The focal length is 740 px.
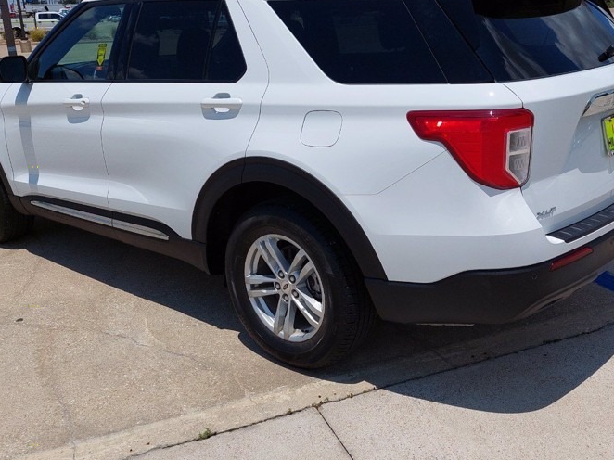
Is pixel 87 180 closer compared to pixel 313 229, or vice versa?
pixel 313 229

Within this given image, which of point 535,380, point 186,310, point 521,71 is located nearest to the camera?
point 521,71

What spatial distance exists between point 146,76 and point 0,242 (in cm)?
229

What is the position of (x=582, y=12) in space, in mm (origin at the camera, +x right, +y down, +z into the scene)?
(1272, -1006, 3350)

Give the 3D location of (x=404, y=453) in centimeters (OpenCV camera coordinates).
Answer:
(37, 85, 286)

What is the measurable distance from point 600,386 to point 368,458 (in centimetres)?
114

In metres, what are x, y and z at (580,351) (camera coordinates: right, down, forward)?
(1.31, 0.58, 3.53)

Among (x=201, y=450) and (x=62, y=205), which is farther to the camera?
(x=62, y=205)

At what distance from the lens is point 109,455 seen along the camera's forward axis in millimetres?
2928

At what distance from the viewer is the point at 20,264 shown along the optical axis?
506 cm

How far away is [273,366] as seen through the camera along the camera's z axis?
3558 mm

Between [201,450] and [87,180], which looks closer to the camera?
[201,450]

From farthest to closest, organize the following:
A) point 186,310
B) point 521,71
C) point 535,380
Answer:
point 186,310
point 535,380
point 521,71

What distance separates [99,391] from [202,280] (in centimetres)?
135

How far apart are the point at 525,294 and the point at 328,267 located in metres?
0.81

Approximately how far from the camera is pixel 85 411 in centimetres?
324

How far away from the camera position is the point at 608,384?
10.7 ft

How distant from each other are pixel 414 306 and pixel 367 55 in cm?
104

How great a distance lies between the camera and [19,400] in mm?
3346

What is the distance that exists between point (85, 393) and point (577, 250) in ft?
7.28

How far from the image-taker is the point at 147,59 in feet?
12.7

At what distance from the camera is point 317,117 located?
302 centimetres

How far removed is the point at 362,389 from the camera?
3305 millimetres
